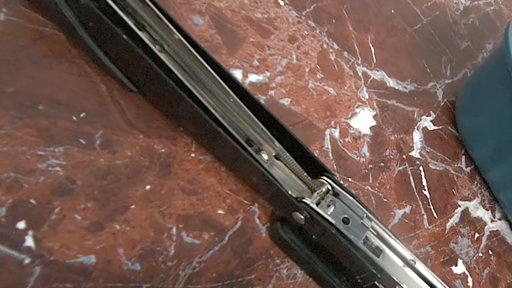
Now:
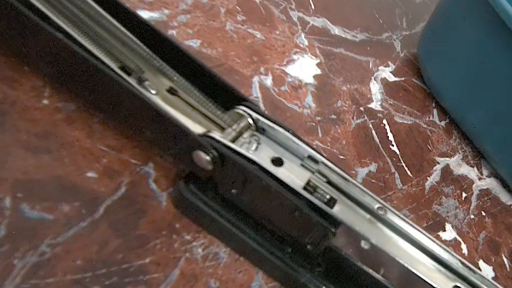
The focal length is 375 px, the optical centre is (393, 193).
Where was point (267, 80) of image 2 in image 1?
[335, 133]
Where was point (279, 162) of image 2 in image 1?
[346, 221]
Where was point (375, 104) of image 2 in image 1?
[415, 152]
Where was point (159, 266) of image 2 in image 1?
[260, 281]
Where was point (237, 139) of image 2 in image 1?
[320, 202]
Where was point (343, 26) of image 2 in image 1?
[397, 78]
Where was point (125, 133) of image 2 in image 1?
[240, 179]
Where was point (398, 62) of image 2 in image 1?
[438, 111]
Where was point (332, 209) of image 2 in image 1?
[379, 259]
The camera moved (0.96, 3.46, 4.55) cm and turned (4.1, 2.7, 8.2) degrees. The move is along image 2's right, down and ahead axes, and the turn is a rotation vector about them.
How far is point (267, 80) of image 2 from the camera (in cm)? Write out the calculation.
In image 1: (335, 133)
Lens distortion: small, but non-square pixels can throw off triangulation
Estimated depth ≈ 16.1 cm
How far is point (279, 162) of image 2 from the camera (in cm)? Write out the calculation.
In image 1: (346, 221)
Lens distortion: small
Without the rotation = (346, 221) rotated by (-4.1, -2.7, -8.2) degrees = (334, 256)
Shift in y = 256 - 162 = 94 px
Pixels from centre = 256 - 193 = 63 px
Depth = (focal length * move down - pixels from centre * move ahead) / shift = (375 * 3.46 - 63 * 4.55) / 94 = (1297.5 - 286.65) / 94 = 1010.85 / 94 = 10.8 cm
